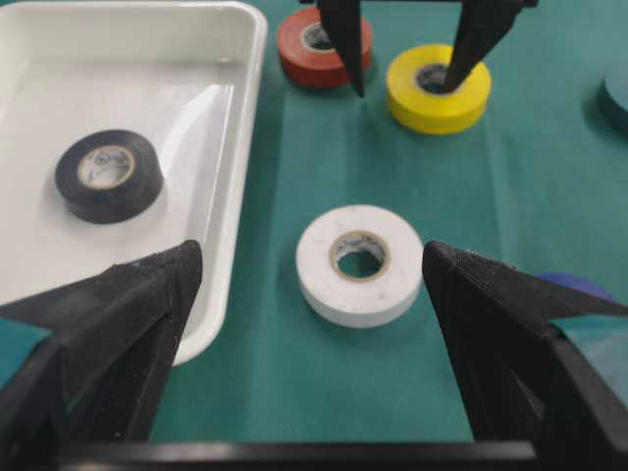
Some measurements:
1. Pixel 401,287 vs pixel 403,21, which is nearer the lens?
Pixel 401,287
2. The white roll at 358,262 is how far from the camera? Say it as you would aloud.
Three hundred eighty-eight millimetres
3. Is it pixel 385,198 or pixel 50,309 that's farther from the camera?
Pixel 385,198
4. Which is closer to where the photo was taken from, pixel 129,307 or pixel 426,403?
Pixel 129,307
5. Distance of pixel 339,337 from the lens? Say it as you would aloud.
Three hundred sixty-four millimetres
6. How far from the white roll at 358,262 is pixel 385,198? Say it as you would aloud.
Fifty-five millimetres
